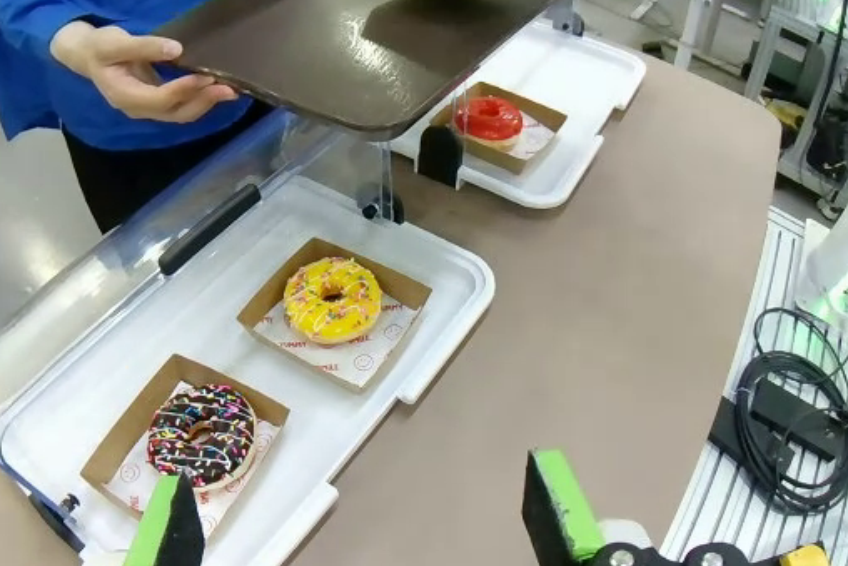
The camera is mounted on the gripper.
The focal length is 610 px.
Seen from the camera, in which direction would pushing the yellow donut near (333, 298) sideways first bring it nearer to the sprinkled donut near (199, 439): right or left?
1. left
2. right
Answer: 1.
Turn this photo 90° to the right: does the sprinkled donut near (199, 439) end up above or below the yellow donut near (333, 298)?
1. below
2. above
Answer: 2.
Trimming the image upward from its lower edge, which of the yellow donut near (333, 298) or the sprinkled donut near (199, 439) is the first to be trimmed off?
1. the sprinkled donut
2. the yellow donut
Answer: 1.
